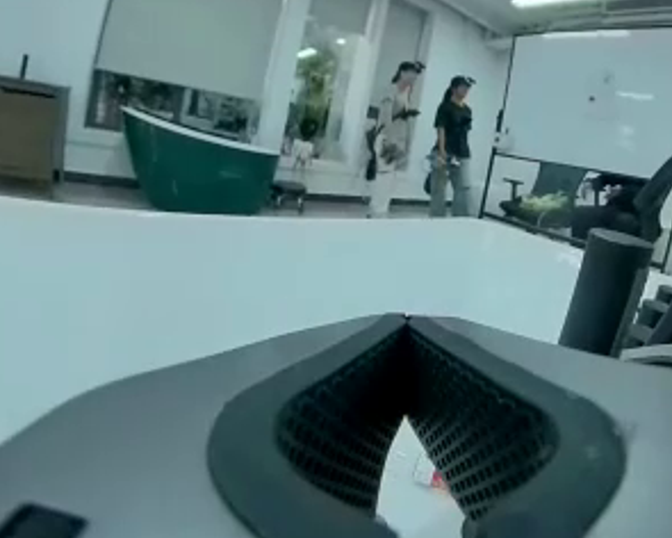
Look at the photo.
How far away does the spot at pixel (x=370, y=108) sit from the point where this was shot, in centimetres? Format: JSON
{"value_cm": 350}
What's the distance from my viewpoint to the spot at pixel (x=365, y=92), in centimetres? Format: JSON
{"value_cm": 338}
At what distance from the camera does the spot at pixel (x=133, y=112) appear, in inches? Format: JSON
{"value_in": 80}
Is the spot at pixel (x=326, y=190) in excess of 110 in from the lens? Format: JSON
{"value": true}
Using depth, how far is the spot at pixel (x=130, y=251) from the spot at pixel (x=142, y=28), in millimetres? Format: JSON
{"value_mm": 2885}
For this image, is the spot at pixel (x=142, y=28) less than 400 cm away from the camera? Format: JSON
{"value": true}
